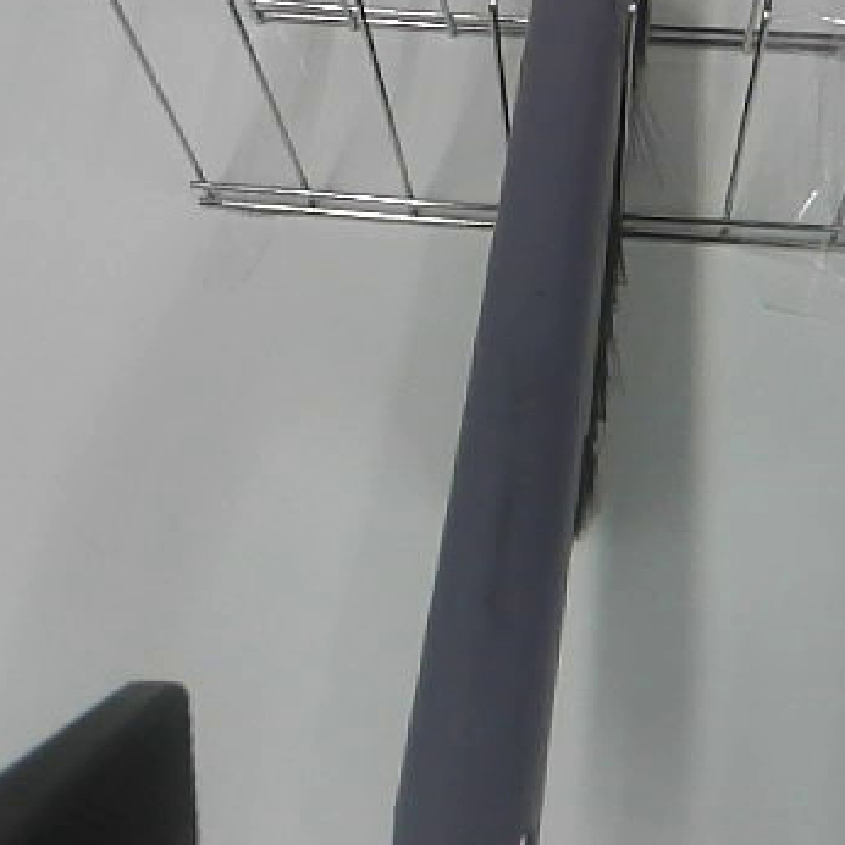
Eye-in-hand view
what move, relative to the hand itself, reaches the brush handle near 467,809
Left: 1.8 cm, down: 7.3 cm, forward: 9.0 cm
